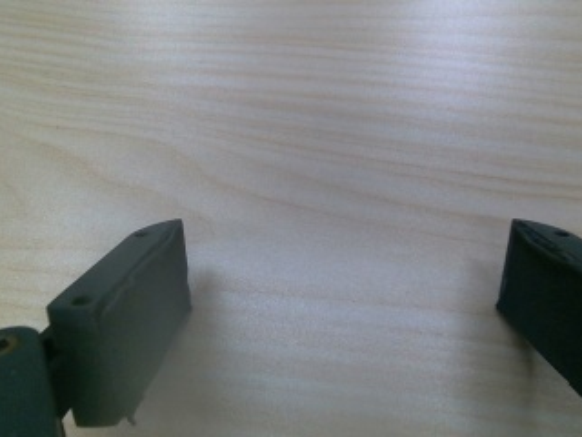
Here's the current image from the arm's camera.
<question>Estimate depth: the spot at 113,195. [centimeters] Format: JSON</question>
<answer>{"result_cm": 12.1}</answer>
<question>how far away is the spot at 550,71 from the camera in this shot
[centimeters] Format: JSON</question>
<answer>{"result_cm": 13.9}</answer>
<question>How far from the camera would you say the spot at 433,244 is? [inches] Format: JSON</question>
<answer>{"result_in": 4.3}</answer>
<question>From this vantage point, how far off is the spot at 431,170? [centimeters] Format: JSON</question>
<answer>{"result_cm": 12.1}</answer>
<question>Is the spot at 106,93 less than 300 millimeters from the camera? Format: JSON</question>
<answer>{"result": true}</answer>
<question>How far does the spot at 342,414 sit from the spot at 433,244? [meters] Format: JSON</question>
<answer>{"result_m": 0.050}</answer>
